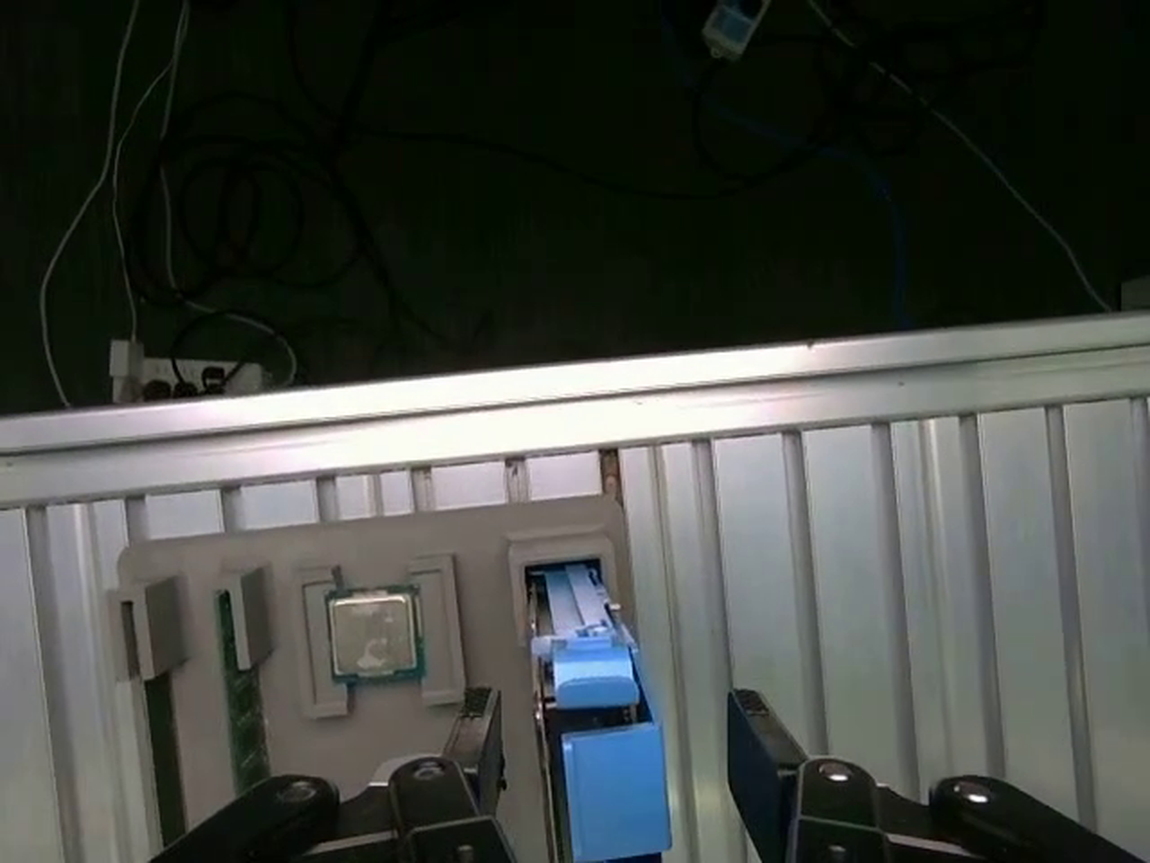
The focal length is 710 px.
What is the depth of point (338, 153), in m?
1.111
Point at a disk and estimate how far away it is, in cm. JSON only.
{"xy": [611, 782], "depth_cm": 14.3}
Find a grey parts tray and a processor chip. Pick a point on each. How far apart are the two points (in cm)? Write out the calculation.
Grey parts tray: at (469, 542), depth ≈ 29.1 cm
Processor chip: at (374, 633), depth ≈ 27.7 cm
Difference across the image ≈ 4.9 cm
Depth difference = 29.1 − 27.7 = 1.4 cm
Distance = √(difference across the image² + depth difference²) = √(4.9² + 1.4²) = 5.1 cm
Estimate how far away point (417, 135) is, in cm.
111.5
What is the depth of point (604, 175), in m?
1.133
